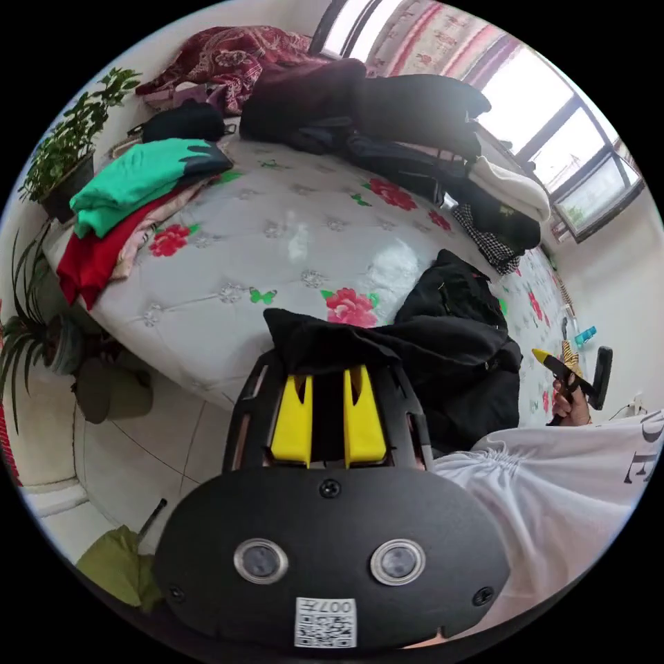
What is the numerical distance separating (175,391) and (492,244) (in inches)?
66.45

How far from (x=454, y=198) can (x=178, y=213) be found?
32.09 inches

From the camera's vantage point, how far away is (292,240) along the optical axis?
32.5cm

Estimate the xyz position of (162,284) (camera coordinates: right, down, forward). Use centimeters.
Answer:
(-27.4, -8.5, 23.1)

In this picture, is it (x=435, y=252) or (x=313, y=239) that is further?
(x=435, y=252)

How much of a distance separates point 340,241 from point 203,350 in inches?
12.10

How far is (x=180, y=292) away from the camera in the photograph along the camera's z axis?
0.780ft

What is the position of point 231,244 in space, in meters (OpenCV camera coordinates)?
(-0.179, -0.162, 0.289)

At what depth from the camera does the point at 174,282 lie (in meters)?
0.24

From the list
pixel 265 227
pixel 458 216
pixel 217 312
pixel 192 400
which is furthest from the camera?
pixel 192 400

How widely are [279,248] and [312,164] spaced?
36.8 centimetres

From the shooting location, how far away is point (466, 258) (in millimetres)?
487

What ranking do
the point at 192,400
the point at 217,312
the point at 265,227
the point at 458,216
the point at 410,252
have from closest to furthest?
the point at 217,312 → the point at 265,227 → the point at 410,252 → the point at 458,216 → the point at 192,400

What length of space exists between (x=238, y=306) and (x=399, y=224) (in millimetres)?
426

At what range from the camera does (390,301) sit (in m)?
0.35

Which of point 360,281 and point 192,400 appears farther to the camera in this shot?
point 192,400

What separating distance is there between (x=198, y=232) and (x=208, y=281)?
12.8cm

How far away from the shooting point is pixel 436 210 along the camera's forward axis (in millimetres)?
528

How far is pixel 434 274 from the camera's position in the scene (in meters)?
0.38

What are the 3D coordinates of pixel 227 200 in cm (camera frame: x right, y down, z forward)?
(-22.6, -29.0, 31.5)

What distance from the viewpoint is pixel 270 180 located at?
0.36 metres

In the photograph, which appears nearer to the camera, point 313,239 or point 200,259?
point 200,259

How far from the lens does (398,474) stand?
48mm
